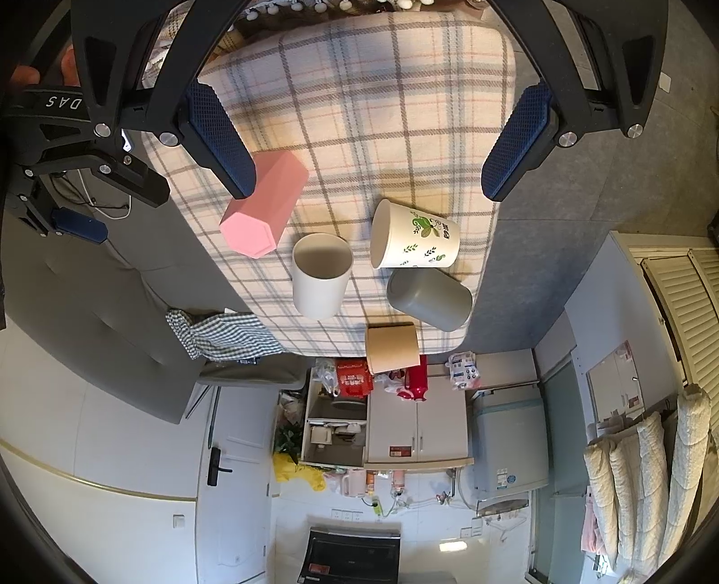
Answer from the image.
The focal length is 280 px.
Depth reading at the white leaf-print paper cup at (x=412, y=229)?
About 10.1in.

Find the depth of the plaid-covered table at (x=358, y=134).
I'd estimate 9.1in.

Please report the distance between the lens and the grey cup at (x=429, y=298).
It's roughly 12.9in from the lens.

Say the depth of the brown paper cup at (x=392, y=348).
17.7in.

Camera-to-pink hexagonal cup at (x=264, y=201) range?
Roughly 8.1in.

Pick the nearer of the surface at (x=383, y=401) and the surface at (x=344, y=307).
The surface at (x=344, y=307) is nearer.

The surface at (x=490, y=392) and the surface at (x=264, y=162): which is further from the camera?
That would be the surface at (x=490, y=392).

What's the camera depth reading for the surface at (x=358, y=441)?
I'd estimate 72.1in.

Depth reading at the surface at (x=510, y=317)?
Roughly 57.6in from the viewpoint.

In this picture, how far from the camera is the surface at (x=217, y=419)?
Estimated at 51.2in.

